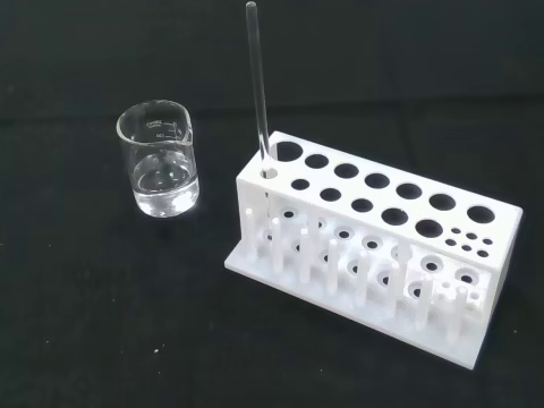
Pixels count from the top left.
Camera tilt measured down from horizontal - 46 deg
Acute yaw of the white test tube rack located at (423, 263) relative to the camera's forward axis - 60 deg
